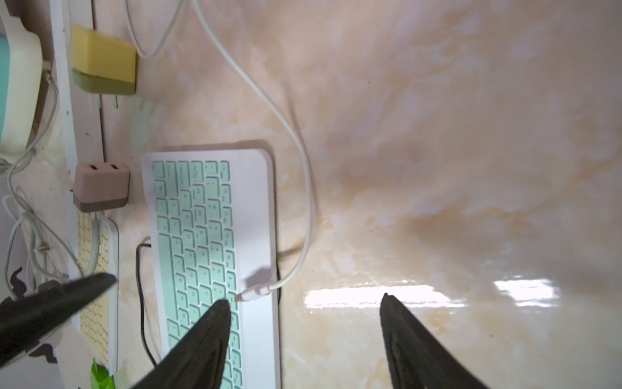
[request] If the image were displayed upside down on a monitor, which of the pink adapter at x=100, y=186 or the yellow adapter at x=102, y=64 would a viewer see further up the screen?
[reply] The pink adapter
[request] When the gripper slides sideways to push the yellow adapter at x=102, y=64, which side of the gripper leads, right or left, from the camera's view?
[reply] Left
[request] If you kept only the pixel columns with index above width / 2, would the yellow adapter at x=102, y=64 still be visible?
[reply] No
